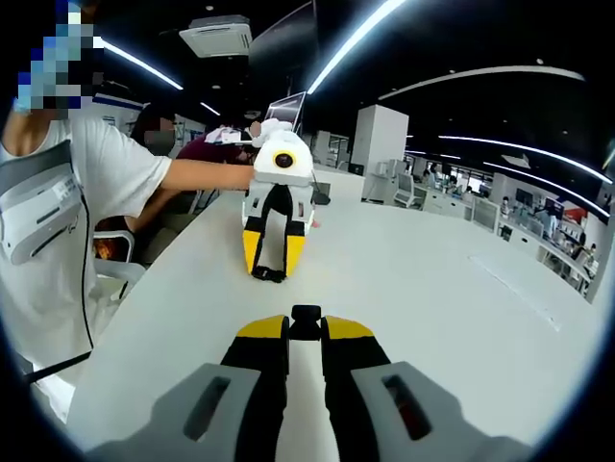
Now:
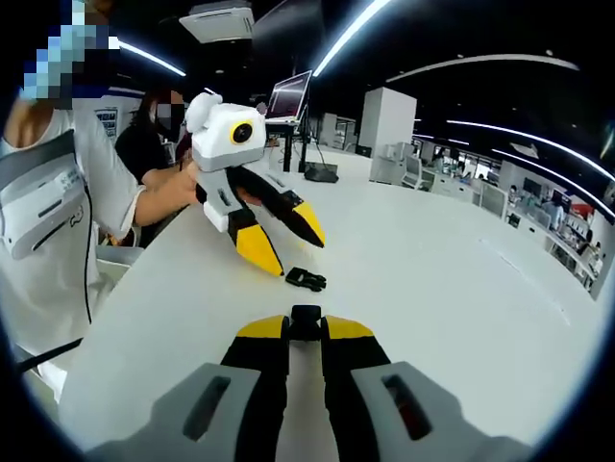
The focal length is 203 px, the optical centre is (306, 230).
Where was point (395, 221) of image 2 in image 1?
[384, 243]
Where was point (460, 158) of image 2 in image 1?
[452, 172]
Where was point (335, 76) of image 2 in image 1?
[330, 93]
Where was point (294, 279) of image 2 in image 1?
moved
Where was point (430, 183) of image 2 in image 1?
[421, 199]
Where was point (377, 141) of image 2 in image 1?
[369, 159]
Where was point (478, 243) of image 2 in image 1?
[466, 260]
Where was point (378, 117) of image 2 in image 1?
[370, 135]
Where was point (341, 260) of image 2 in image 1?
[331, 283]
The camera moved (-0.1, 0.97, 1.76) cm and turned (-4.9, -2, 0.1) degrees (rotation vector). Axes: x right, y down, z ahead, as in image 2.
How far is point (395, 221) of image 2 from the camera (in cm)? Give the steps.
In image 1: (384, 243)
Lens distortion: too large to triangulate
Depth by eye ≈ 36.7 cm
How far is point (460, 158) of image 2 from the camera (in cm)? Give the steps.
In image 1: (452, 172)
Lens distortion: too large to triangulate
Depth by eye ≈ 390.5 cm
